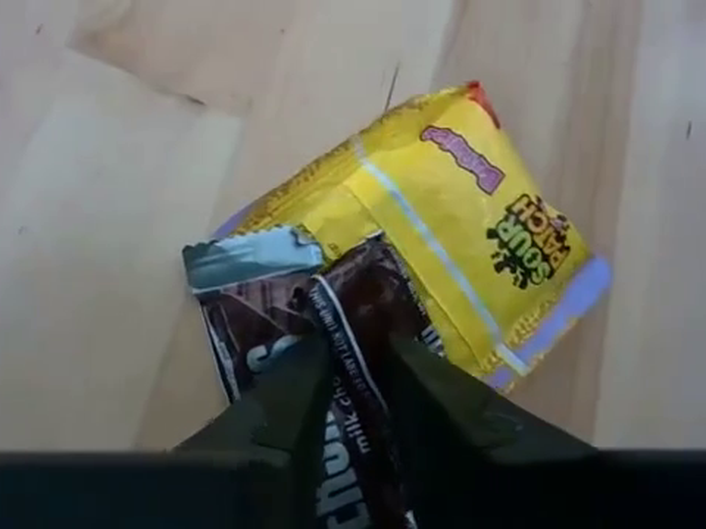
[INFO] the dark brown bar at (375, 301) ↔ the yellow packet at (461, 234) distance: 0.024 m
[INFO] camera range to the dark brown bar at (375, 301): 0.094 m
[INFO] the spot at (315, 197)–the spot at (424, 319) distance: 0.033 m
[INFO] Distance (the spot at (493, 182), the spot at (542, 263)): 0.021 m
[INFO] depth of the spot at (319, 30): 0.106 m
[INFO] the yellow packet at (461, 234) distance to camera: 0.102 m
